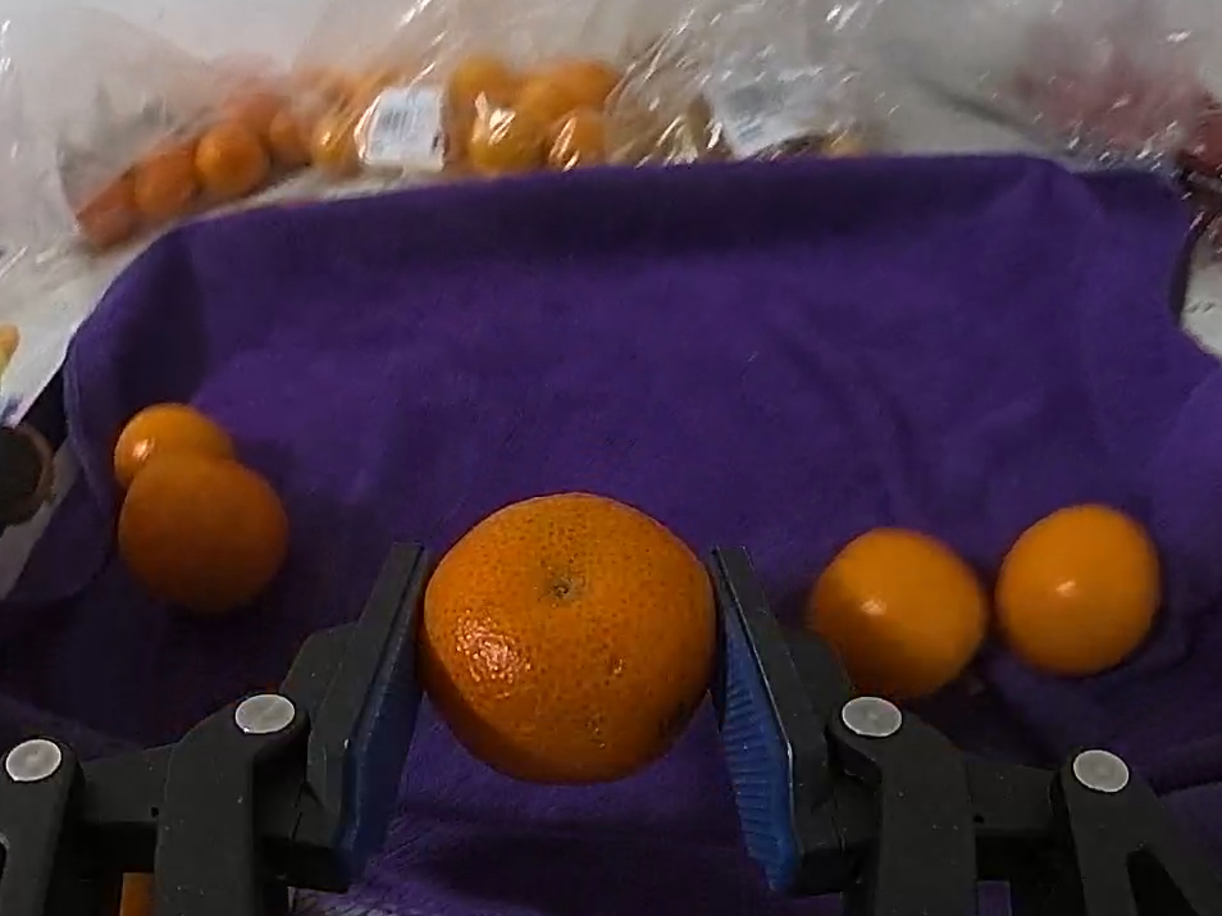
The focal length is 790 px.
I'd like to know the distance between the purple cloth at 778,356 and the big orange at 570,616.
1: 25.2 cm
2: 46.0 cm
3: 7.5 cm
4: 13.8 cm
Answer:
4
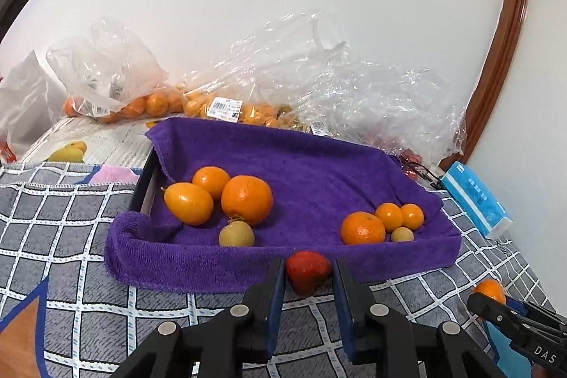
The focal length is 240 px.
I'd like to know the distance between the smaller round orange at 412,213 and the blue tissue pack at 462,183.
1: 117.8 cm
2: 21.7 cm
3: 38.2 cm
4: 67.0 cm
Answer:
2
